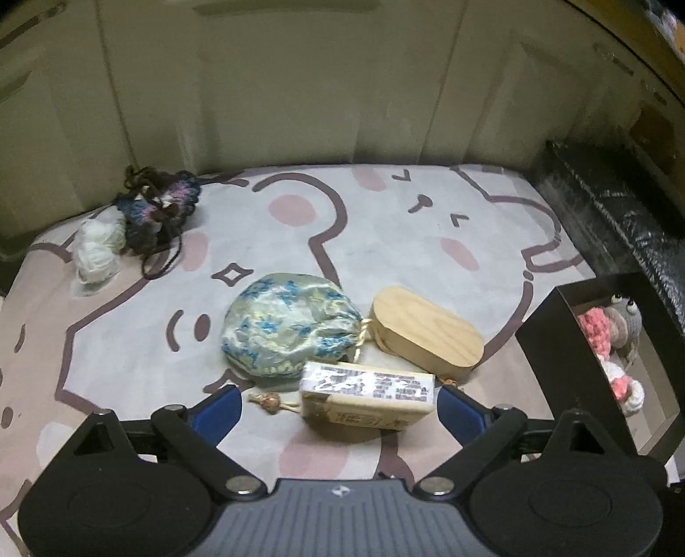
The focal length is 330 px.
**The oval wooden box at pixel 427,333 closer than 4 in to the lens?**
No

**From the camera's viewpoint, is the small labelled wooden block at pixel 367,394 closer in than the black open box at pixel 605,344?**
Yes

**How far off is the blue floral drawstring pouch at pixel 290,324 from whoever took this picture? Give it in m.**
Roughly 0.22 m

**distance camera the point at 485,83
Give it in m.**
Roughly 0.32 m

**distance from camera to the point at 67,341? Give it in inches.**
Roughly 9 in

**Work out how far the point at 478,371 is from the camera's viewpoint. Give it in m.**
Roughly 0.24 m

